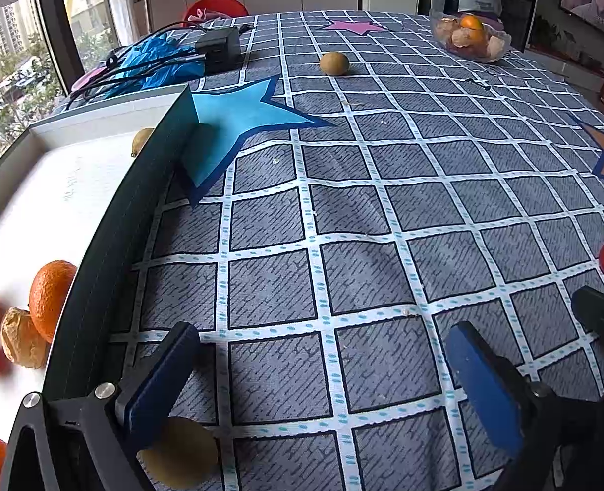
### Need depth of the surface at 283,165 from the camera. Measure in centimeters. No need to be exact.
18 centimeters

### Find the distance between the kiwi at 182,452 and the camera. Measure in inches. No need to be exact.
3 inches

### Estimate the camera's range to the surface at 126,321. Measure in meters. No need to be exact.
0.12 meters

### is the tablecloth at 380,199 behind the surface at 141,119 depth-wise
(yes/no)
no

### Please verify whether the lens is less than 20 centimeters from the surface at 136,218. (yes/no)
yes

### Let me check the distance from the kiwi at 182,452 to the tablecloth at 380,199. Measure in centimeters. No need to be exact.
15 centimeters

